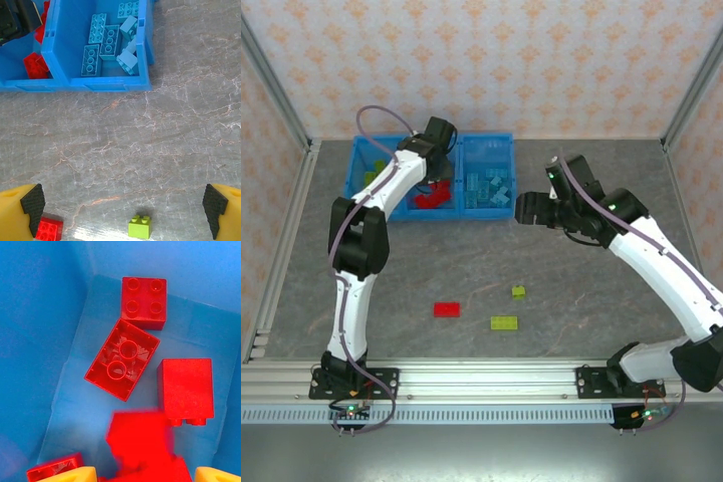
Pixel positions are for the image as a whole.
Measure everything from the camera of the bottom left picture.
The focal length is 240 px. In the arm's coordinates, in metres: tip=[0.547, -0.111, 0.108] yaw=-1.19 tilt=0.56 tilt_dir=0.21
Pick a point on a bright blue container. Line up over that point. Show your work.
Bright blue container: pixel (10, 364)
Spot straight below the gripper: (136, 456)
Gap right in the image: about -0.059 m
Gap up in the image: about 0.048 m
Image right, in the arm's axes = (cos(yaw), sin(yaw)) = (cos(-1.19), sin(-1.19)) = (0.372, -0.928)
Image up, in the arm's axes = (-sin(yaw), cos(yaw)) = (0.928, 0.372)
Move = gap right * image right + gap up * image up = -0.059 * (0.372, -0.928) + 0.048 * (0.928, 0.372) = (0.023, 0.073) m
New position = tip + move = (0.547, -0.111) + (0.023, 0.073) = (0.570, -0.038) m
Distance to move = sqrt(0.023^2 + 0.073^2) = 0.077 m
Lined up before the move (within 0.02 m)? 0.077 >= 0.02, so no
